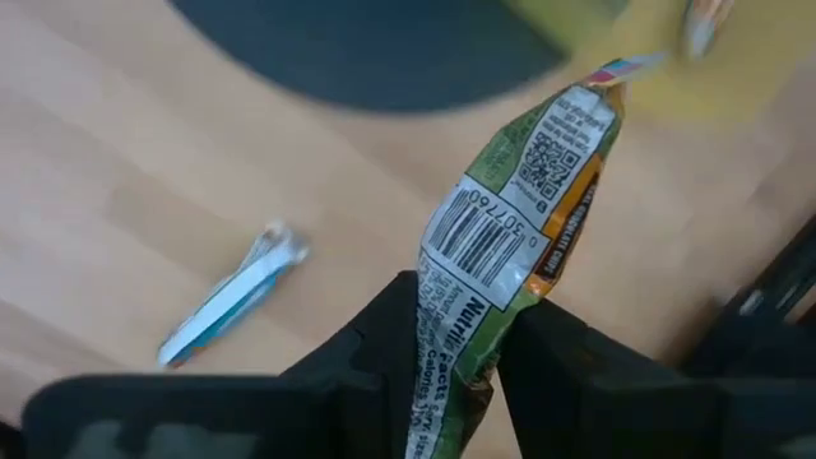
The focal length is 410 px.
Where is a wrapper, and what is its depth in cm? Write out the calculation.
Location: (466, 320)
Opposite edges: (432, 215), (560, 274)
Apparent size = √((560 - 432)² + (274 - 215)²) = 141 px
True size ≈ 2.9 cm
Depth = focal length × true size / apparent size = 410 × 2.9 / 141 = 8.4 cm
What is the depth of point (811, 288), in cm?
31.2
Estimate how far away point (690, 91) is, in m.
0.289
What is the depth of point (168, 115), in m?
0.287
